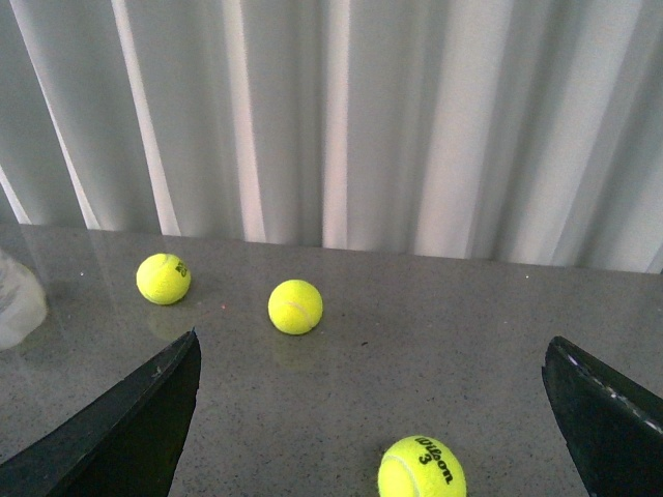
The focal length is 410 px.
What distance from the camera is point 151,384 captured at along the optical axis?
0.078 m

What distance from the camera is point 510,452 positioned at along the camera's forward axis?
38.5 cm

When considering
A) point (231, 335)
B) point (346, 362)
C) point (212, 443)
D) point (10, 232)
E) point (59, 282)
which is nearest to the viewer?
point (212, 443)

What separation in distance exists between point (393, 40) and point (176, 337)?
47.8cm

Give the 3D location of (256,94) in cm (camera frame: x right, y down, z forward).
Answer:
(-10.8, -22.8, 58.9)

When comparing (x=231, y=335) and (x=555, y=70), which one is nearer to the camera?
(x=231, y=335)

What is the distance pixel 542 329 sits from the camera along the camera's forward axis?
1.786 feet

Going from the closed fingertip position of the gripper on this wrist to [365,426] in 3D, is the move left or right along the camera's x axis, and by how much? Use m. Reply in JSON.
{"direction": "right", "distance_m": 0.025}

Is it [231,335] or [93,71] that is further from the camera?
[93,71]

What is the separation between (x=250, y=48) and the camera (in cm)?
55.4

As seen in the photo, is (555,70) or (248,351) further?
(555,70)

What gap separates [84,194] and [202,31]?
1.123ft

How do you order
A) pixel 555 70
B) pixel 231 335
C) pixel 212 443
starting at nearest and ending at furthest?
pixel 212 443, pixel 231 335, pixel 555 70

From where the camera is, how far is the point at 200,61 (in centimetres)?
60.3

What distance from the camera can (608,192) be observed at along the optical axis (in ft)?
2.132

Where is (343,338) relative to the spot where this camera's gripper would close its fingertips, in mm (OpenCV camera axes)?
(6, 84, 420)

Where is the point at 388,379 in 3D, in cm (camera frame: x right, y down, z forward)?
(6.4, 14.1, 46.2)

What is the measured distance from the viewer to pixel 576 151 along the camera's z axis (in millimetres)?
591

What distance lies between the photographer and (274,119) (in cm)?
61.7

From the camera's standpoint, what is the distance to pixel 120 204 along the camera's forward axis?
74.4 centimetres

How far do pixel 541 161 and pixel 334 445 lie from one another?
510 millimetres

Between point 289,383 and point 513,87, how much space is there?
498 mm

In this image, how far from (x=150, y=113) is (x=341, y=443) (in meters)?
0.524

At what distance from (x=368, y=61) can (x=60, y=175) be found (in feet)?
1.857

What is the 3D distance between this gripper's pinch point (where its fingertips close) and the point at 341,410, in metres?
0.353

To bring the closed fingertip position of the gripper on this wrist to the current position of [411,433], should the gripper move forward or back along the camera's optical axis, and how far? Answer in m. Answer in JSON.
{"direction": "forward", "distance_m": 0.301}

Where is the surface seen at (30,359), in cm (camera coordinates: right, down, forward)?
(-35.3, 12.5, 47.9)
